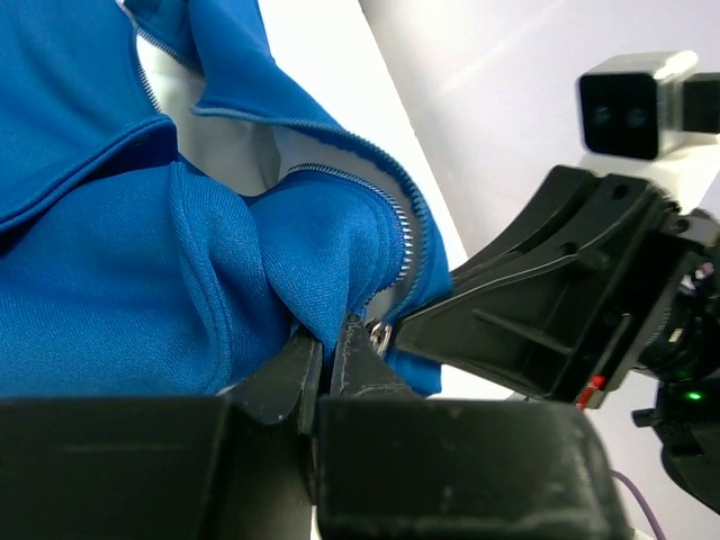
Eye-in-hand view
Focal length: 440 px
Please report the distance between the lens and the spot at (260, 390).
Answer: That's 8.2 centimetres.
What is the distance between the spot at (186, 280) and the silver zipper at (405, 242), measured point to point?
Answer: About 7.1 centimetres, straight-line.
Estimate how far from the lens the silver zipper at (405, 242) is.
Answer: It's 14.9 centimetres away.
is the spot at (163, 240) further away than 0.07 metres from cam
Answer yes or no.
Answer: Yes
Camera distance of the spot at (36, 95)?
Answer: Depth: 25.6 centimetres.
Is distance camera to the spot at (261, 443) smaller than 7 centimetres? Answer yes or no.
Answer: Yes
